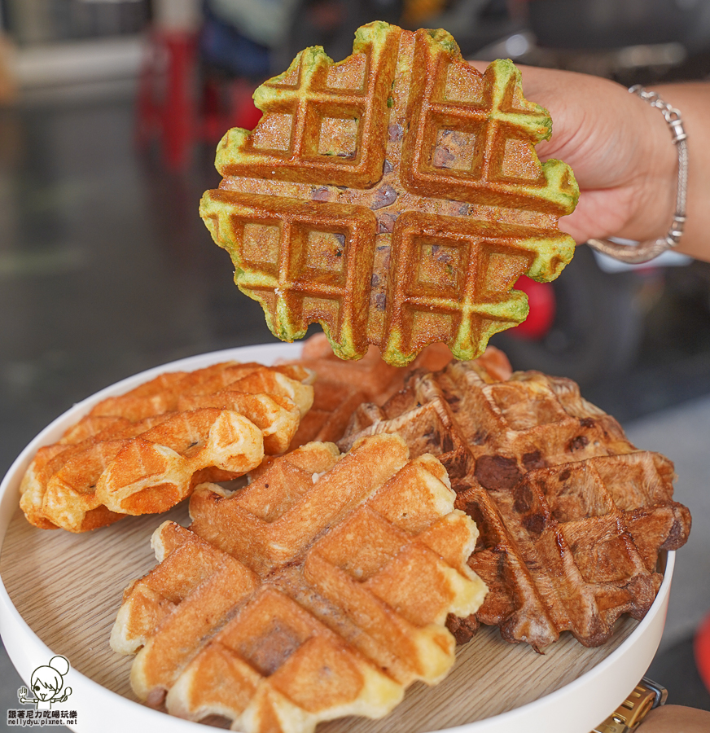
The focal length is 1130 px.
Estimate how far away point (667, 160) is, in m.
0.399
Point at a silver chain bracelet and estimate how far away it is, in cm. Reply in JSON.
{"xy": [680, 216], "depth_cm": 40.7}
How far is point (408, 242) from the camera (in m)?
0.312
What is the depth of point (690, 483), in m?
0.577
